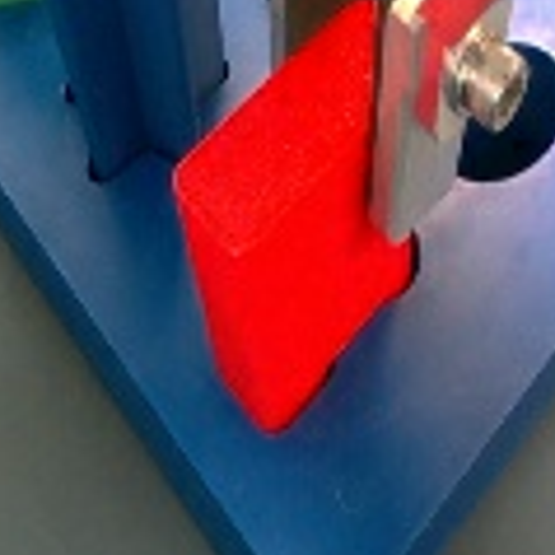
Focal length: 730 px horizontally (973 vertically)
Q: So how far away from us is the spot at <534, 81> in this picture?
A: 21.6 centimetres
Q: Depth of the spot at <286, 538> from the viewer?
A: 15.3 centimetres
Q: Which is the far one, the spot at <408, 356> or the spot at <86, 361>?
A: The spot at <86, 361>
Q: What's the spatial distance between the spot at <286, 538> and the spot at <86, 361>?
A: 10.1 centimetres
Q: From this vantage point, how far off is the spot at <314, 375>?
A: 16.6 centimetres
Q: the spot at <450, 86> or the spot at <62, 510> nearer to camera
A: The spot at <450, 86>
